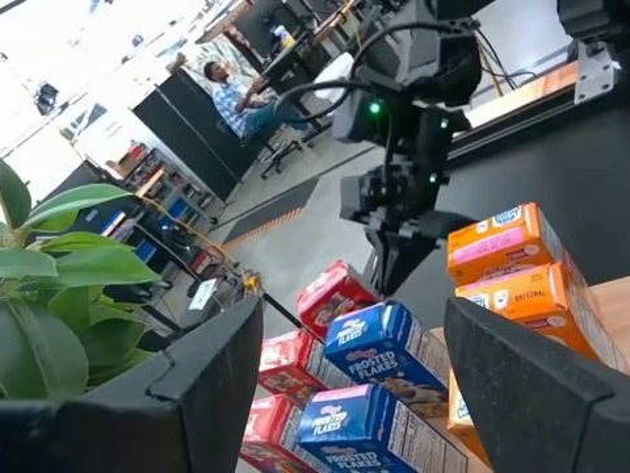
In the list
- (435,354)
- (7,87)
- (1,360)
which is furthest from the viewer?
(7,87)

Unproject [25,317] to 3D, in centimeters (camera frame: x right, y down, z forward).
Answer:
(-9.0, 2.5, 13.0)

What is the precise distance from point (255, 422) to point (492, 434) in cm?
32.2

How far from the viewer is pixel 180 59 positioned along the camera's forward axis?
17.073 feet

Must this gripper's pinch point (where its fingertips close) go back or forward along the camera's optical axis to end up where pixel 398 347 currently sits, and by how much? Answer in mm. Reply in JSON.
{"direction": "forward", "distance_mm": 229}

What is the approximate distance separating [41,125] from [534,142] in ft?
16.120

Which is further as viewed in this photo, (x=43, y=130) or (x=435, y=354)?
(x=43, y=130)

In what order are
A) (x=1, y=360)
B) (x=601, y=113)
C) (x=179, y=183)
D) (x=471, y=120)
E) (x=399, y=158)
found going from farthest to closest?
(x=179, y=183) → (x=471, y=120) → (x=601, y=113) → (x=399, y=158) → (x=1, y=360)

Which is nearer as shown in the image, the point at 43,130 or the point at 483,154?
the point at 483,154

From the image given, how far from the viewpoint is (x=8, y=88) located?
4.170 m

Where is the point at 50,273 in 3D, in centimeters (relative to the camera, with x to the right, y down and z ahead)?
(-8.9, 1.3, 14.2)

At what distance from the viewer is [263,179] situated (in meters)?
5.434

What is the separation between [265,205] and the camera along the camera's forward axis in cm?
464.1

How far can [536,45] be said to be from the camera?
284.9 cm

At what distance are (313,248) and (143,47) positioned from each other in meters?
3.554

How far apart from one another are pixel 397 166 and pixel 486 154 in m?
0.344

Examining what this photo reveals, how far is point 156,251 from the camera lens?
12.363ft

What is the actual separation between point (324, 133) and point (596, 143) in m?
4.547

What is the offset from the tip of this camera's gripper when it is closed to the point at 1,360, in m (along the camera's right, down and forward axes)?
(-0.097, 0.014, 0.007)

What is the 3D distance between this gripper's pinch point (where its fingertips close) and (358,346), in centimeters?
24.8

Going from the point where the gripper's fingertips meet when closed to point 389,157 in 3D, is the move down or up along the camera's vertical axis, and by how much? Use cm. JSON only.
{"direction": "up", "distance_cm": 10.5}

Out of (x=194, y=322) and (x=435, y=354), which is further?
(x=194, y=322)

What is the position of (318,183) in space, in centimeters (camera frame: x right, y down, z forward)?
(3.2, -49.7, 399.4)

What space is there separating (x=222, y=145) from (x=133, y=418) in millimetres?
5814

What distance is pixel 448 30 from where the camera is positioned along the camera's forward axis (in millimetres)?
433

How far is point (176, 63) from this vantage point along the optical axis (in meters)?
5.179

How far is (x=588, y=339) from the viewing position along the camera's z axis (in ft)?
0.847
